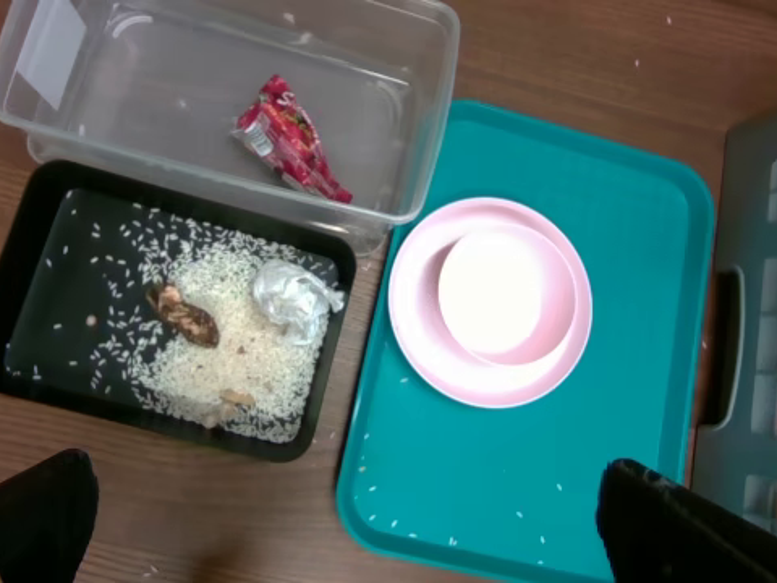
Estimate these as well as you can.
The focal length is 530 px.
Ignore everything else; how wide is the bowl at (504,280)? approximately 0.120 meters
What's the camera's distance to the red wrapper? approximately 0.456 meters
